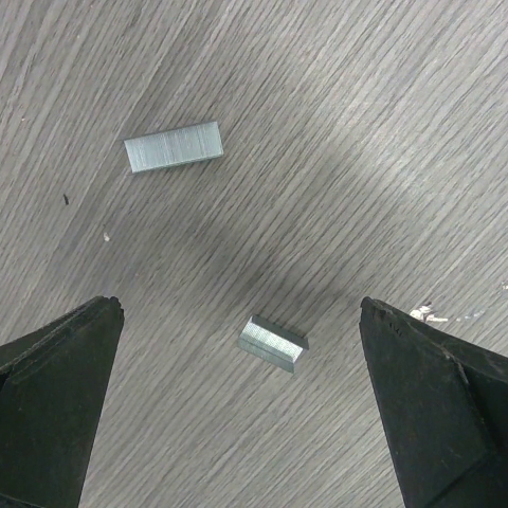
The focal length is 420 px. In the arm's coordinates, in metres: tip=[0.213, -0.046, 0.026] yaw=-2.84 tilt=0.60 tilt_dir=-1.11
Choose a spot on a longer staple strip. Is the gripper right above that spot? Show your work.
Longer staple strip: pixel (194, 143)
Where the gripper would land: (242, 292)
Error right in the picture ~ -0.016 m
Error up in the picture ~ 0.056 m
Picture right, in the arm's axes = (cos(yaw), sin(yaw)) = (cos(-2.84), sin(-2.84)) = (-0.955, -0.297)
Picture up, in the arm's axes = (-sin(yaw), cos(yaw)) = (0.297, -0.955)
Move = error right * picture right + error up * picture up = -0.016 * (-0.955, -0.297) + 0.056 * (0.297, -0.955) = (0.032, -0.049) m
Goal = tip + move = (0.213, -0.046) + (0.032, -0.049) = (0.245, -0.095) m
Length of the move = sqrt(0.032**2 + (-0.049)**2) = 0.059 m
Lined up (within 0.02 m)? 0.059 >= 0.02, so no
